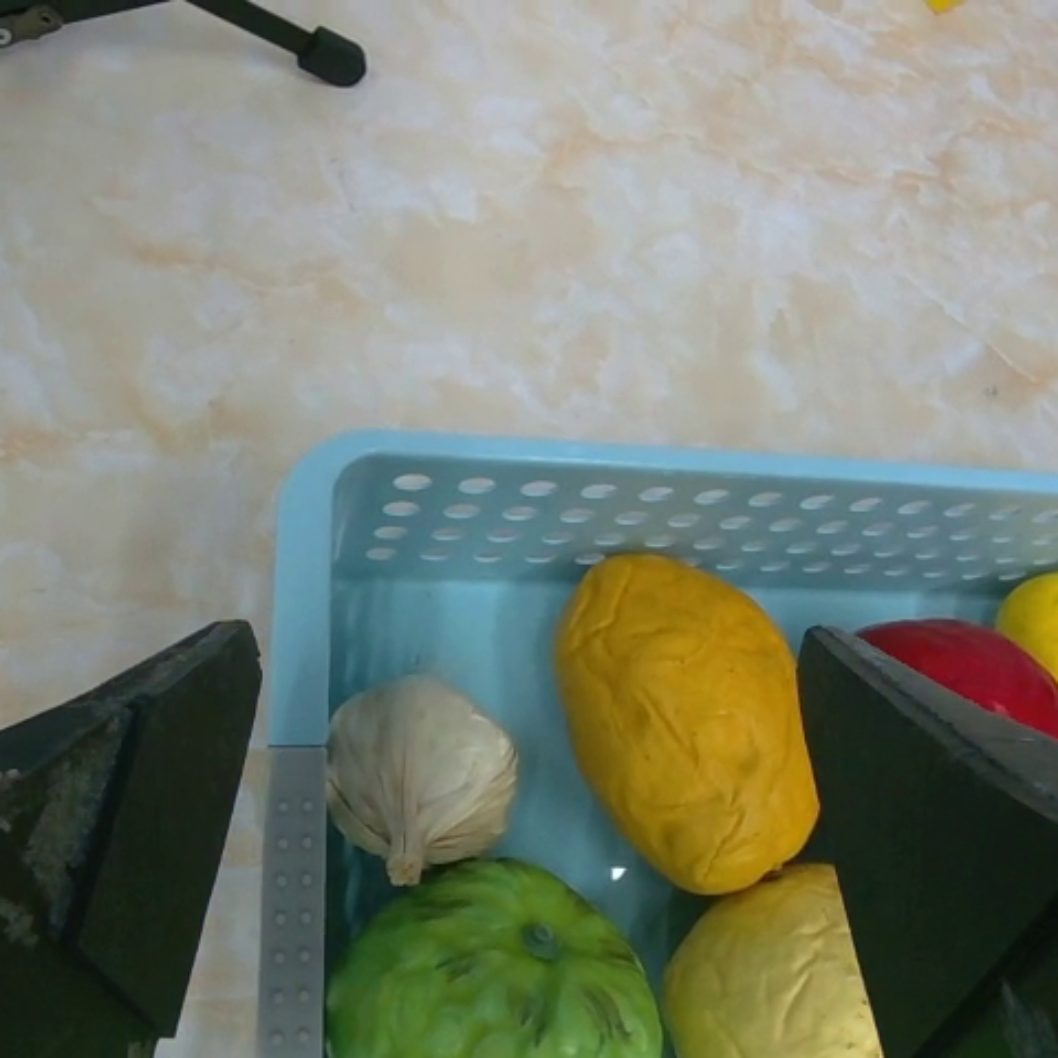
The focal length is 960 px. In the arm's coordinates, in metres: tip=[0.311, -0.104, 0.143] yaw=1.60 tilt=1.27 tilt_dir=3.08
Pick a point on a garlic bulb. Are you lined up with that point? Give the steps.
Garlic bulb: pixel (424, 759)
Where the gripper would land if lowered straight down: (419, 740)
Gap right in the picture ≈ 0.001 m
Gap up in the picture ≈ -0.004 m
Picture right, in the arm's axes = (cos(yaw), sin(yaw)) = (cos(1.60), sin(1.60)) = (-0.029, 1.000)
Picture up, in the arm's axes = (-sin(yaw), cos(yaw)) = (-1.000, -0.029)
Move = gap right × picture right + gap up × picture up = 0.001 × (-0.029, 1.000) + (-0.004) × (-1.000, -0.029) = (0.004, 0.001) m
New position = tip + move = (0.311, -0.104) + (0.004, 0.001) = (0.315, -0.103) m
Distance to move = √(0.004² + 0.001²) = 0.004 m
Lined up (within 0.02 m)? 0.004 < 0.02, so yes
